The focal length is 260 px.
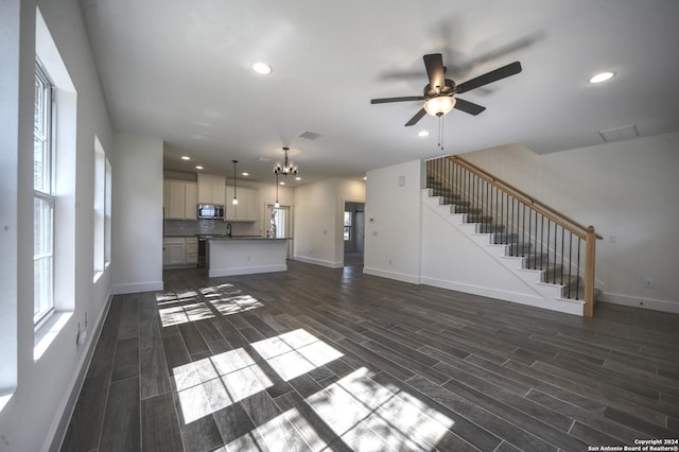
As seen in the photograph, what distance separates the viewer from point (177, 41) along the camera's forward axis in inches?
86.3

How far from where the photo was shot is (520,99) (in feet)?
9.93

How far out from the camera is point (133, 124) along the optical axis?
4.00 m

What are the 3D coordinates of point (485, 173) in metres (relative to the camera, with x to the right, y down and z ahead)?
(3.03, -1.09, 5.48)

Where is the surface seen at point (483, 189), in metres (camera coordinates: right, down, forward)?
(3.30, -0.84, 6.05)

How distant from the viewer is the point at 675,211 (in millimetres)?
4023

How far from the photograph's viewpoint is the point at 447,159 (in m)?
6.61

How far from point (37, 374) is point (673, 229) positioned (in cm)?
714

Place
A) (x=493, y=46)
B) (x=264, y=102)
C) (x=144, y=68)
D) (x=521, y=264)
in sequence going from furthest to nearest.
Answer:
(x=521, y=264) > (x=264, y=102) > (x=144, y=68) > (x=493, y=46)

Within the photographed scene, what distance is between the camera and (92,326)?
259 centimetres

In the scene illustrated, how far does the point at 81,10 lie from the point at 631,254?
739cm

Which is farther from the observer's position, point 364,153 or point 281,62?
point 364,153

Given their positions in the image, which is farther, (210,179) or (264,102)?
(210,179)

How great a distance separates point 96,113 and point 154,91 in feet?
2.06

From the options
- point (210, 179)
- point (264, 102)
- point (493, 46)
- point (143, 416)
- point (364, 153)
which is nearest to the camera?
point (143, 416)

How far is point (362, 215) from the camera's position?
41.4 feet

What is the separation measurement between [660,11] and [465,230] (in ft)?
12.1

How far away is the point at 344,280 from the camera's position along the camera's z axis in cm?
603

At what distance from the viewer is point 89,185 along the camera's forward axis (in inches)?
93.5

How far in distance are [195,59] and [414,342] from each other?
3.48 meters

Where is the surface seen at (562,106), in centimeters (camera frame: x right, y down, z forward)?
(270, -144, 319)

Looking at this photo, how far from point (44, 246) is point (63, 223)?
7.7 inches

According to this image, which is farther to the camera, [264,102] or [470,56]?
[264,102]
